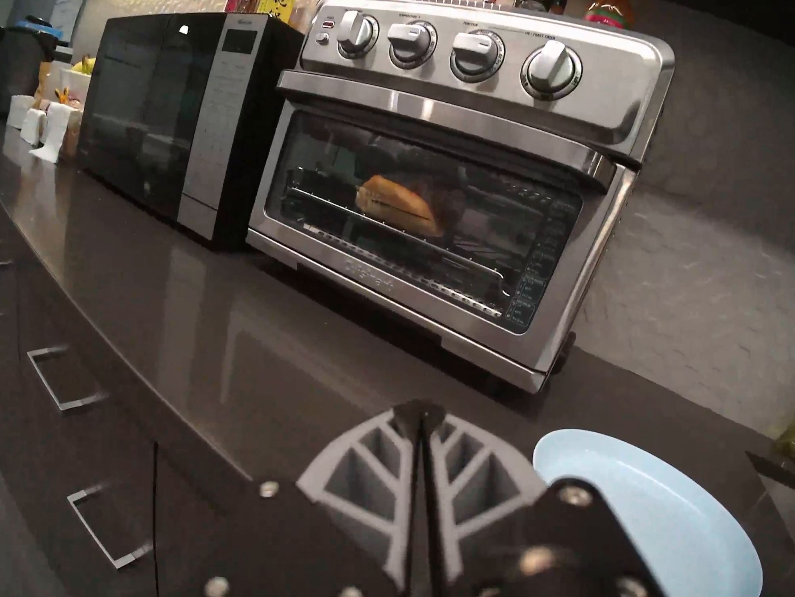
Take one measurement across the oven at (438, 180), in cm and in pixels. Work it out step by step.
Real size: about 24.0 cm
Opposite edges: (374, 301), (496, 73)
Size in pixels = sqrt((496 - 374)^2 + (301 - 73)^2) = 259 px
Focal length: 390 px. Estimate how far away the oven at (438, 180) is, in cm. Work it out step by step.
Distance = focal length * real size / size in pixels = 390 * 24.0 / 259 = 36.1 cm
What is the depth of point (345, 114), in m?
0.392
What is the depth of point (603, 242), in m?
0.312
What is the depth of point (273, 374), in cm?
29.3
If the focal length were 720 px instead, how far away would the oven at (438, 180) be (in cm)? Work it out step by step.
Distance = focal length * real size / size in pixels = 720 * 24.0 / 259 = 66.7 cm
